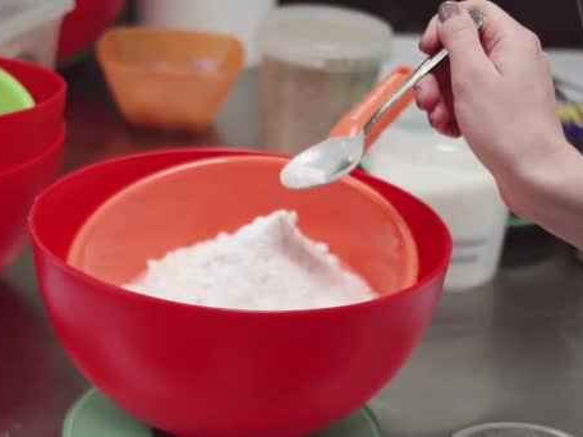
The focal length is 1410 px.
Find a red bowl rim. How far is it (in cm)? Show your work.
Location: (232, 311)
Edges: (28, 219), (443, 272)
Span in pixels = √((443 - 28)² + (272 - 219)²) = 418 px
Physical span ≈ 22.6 cm
Distance from the camera = focal length · physical span / span in pixels = 1410 · 22.6 / 418 = 76.2 cm
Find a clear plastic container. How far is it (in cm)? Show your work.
Location: (315, 70)
Edges: (266, 146), (353, 10)
Span in pixels = √((353 - 266)² + (146 - 10)²) = 161 px
Physical span ≈ 13.2 cm
Distance from the camera = focal length · physical span / span in pixels = 1410 · 13.2 / 161 = 115.6 cm
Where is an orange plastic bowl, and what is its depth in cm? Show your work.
Location: (169, 74)
Edges: (101, 67), (234, 81)
Span in pixels = √((234 - 101)² + (81 - 67)²) = 134 px
Physical span ≈ 11.8 cm
Distance from the camera = focal length · physical span / span in pixels = 1410 · 11.8 / 134 = 124.2 cm
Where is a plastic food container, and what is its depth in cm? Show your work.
Location: (449, 197)
Edges: (394, 127), (497, 266)
Span in pixels = √((497 - 394)² + (266 - 127)²) = 173 px
Physical span ≈ 12.6 cm
Distance from the camera = focal length · physical span / span in pixels = 1410 · 12.6 / 173 = 102.7 cm
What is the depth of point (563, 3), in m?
1.44
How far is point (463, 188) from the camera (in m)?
1.00
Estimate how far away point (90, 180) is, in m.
0.90
